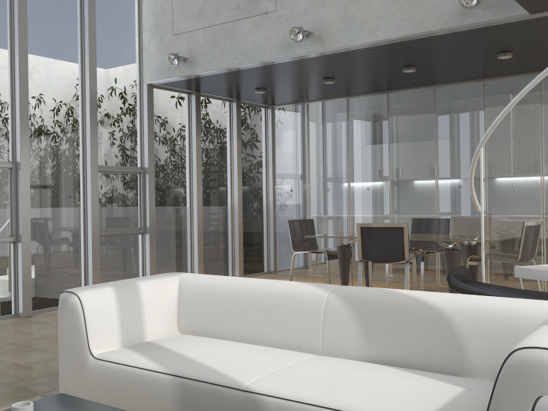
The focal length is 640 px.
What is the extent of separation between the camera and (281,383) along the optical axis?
109 inches

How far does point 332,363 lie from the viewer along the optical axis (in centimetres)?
309

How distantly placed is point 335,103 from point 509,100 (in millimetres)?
2504

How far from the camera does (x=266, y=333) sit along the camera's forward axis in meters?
3.51

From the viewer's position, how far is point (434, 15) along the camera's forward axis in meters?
5.86

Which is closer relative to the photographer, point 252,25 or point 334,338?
point 334,338

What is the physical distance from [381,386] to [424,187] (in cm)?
642

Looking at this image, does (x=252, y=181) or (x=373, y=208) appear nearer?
(x=373, y=208)

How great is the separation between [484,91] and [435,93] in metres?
0.67

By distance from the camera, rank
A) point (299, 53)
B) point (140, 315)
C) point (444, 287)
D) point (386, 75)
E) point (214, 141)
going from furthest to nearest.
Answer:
point (214, 141) → point (444, 287) → point (386, 75) → point (299, 53) → point (140, 315)

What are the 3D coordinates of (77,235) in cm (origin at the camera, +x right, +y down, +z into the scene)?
(-226, 34, 724)

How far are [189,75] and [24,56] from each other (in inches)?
75.1

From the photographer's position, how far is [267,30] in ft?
22.7

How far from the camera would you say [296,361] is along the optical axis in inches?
123

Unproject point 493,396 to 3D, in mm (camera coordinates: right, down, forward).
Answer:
(724, 631, 2149)

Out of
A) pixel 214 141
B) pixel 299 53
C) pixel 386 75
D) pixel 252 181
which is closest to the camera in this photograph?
pixel 299 53

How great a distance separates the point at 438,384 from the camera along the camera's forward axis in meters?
2.74

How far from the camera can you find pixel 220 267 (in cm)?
934

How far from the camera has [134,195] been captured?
7.96 meters

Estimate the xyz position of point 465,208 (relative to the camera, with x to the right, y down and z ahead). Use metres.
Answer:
(2.52, 0.03, 8.50)

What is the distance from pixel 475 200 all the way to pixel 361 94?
525 cm

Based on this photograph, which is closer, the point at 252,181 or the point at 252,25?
the point at 252,25

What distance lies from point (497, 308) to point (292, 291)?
1079 millimetres
